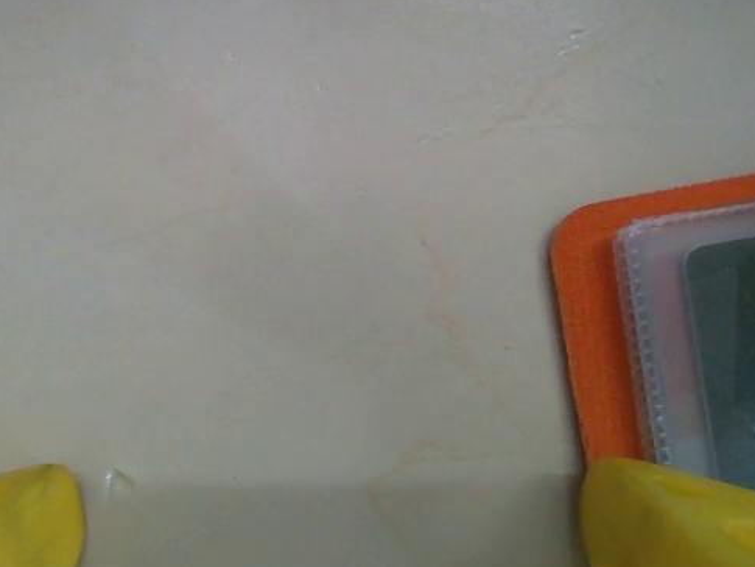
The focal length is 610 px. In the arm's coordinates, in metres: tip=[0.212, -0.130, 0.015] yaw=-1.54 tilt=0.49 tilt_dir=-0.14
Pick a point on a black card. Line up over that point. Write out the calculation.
Black card: pixel (751, 287)
Spot straight below the gripper: (327, 487)
Error right in the image ~ 0.064 m
Error up in the image ~ 0.030 m
Image right, in the arm's axes = (cos(yaw), sin(yaw)) = (cos(-1.54), sin(-1.54)) = (0.031, -1.000)
Image up, in the arm's axes = (-sin(yaw), cos(yaw)) = (1.000, 0.031)
Move = error right * image right + error up * image up = 0.064 * (0.031, -1.000) + 0.030 * (1.000, 0.031) = (0.032, -0.063) m
Target = tip + move = (0.212, -0.130) + (0.032, -0.063) = (0.244, -0.193) m
Length of the move = sqrt(0.032**2 + (-0.063)**2) = 0.071 m
Lined up already (within 0.02 m)? 0.071 >= 0.02, so no
